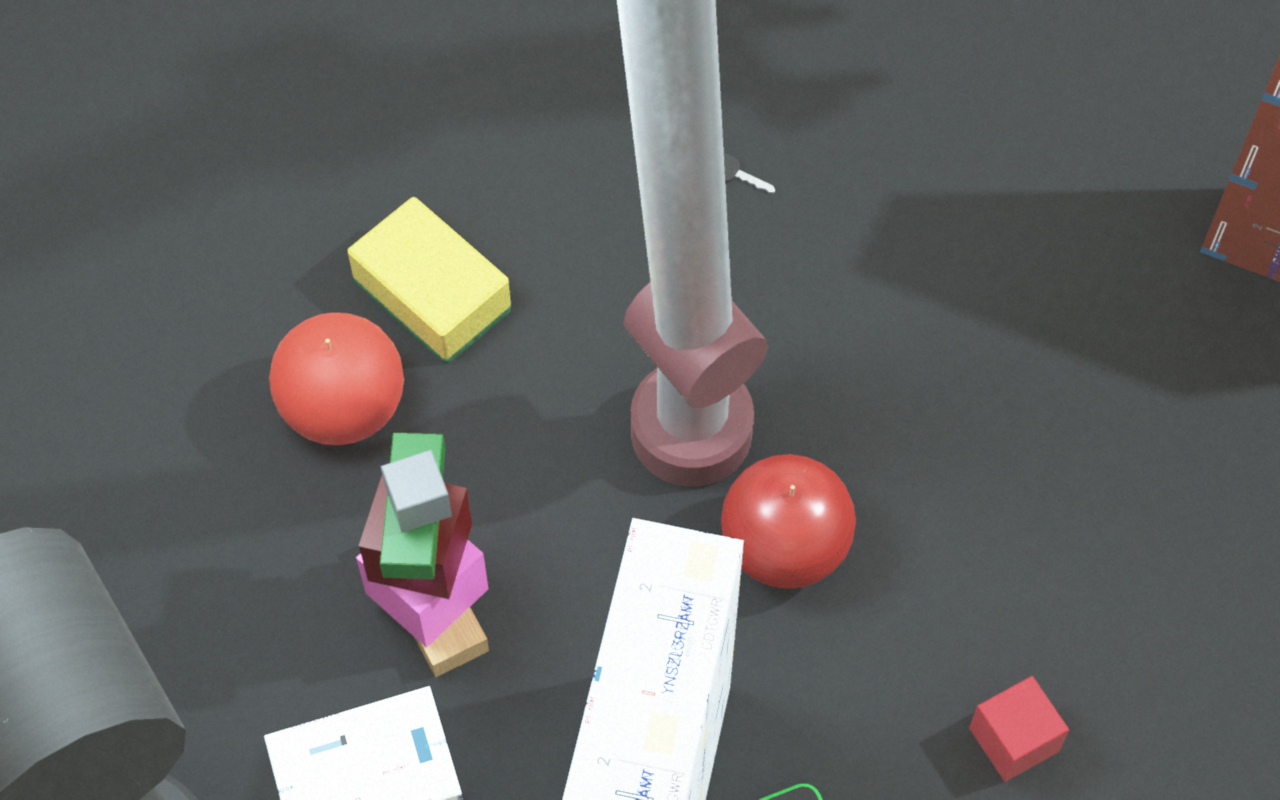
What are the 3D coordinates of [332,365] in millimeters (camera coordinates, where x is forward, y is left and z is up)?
(1407, 189, 21)

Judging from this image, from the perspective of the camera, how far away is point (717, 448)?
4.677ft

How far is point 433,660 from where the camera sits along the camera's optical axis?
1376 millimetres

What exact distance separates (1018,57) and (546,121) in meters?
0.335

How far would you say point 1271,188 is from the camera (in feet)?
4.742

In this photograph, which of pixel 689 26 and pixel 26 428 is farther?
pixel 26 428

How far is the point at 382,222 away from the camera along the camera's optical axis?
1498mm

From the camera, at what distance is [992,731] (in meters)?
1.338

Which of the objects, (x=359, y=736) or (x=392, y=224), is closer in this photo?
(x=359, y=736)

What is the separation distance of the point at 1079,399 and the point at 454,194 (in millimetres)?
439

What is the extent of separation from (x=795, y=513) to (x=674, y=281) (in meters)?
0.187

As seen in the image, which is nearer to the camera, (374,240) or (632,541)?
(632,541)

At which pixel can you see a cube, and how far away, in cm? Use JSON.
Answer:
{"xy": [1018, 728], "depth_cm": 133.5}

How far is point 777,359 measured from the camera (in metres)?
1.495

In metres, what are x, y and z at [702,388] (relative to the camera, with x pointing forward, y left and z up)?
(1.336, -0.036, 0.007)

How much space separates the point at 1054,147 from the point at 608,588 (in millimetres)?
448

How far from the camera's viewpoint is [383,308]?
1512 millimetres

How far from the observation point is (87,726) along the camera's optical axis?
1020mm
